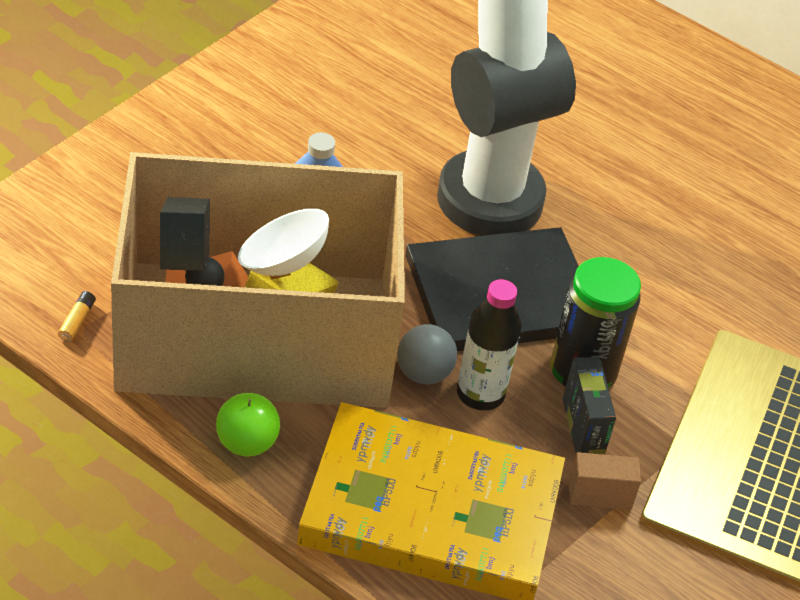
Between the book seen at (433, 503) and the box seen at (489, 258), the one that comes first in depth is the book.
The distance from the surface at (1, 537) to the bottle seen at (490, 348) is 0.96 metres.
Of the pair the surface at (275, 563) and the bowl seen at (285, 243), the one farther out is the surface at (275, 563).
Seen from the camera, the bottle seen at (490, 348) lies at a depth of 1.82 metres.
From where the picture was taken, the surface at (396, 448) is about 1.80 metres away.
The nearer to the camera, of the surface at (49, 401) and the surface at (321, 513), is the surface at (321, 513).
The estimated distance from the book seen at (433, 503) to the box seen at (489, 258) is 0.38 metres.
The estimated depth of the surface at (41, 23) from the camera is 3.25 metres.
